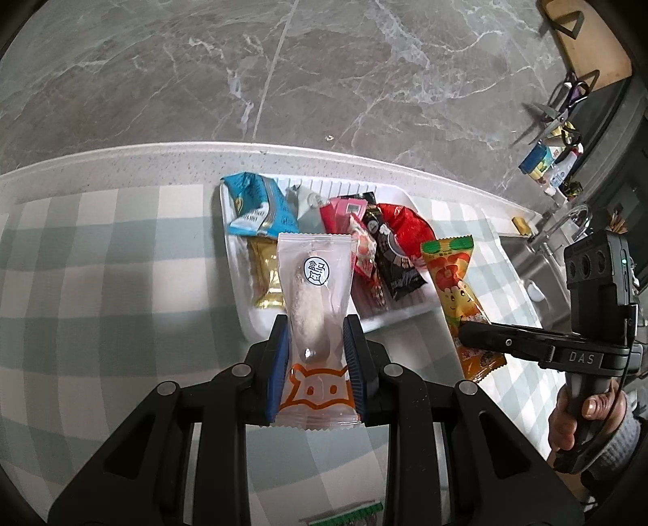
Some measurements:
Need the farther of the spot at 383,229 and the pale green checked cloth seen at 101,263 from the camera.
the spot at 383,229
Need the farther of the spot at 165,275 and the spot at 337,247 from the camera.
the spot at 165,275
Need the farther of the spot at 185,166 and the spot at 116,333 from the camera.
the spot at 185,166
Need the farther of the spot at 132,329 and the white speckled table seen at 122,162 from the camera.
the white speckled table seen at 122,162
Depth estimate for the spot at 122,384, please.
13.2 cm
